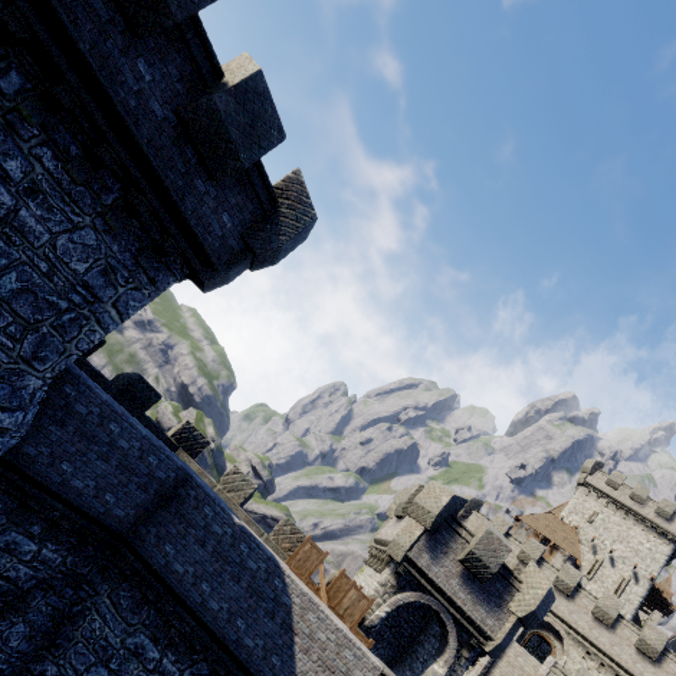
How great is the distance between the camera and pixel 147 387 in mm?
17479

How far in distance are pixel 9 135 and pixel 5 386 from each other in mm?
4506

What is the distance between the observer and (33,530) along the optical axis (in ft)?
41.4

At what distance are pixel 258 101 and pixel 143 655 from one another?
14.8m

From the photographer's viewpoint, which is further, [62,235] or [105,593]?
[105,593]

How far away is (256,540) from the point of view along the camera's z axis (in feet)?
45.4

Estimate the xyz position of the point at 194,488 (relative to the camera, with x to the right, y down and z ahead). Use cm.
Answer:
(-443, 477, 1426)

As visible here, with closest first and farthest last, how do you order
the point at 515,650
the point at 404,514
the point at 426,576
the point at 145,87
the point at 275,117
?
1. the point at 145,87
2. the point at 275,117
3. the point at 426,576
4. the point at 404,514
5. the point at 515,650

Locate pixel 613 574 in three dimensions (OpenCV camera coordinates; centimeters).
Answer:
(2685, 2306, 4104)

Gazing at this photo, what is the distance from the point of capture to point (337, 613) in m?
16.3

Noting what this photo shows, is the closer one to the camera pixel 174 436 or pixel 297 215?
pixel 297 215

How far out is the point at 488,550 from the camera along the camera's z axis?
17612 millimetres

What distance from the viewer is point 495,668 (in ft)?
87.3

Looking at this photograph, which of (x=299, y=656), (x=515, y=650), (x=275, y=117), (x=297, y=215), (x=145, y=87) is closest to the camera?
(x=145, y=87)

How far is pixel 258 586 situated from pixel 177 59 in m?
13.1

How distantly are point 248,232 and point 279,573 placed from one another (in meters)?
9.90

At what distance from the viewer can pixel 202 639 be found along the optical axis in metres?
12.8

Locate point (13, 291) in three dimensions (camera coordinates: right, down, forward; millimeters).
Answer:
(-5882, -783, 8907)

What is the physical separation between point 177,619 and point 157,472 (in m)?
4.31

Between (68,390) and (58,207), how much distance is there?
518 cm

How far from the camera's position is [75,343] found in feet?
32.7

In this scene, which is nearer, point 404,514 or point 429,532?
point 429,532

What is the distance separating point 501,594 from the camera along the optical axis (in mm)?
17472
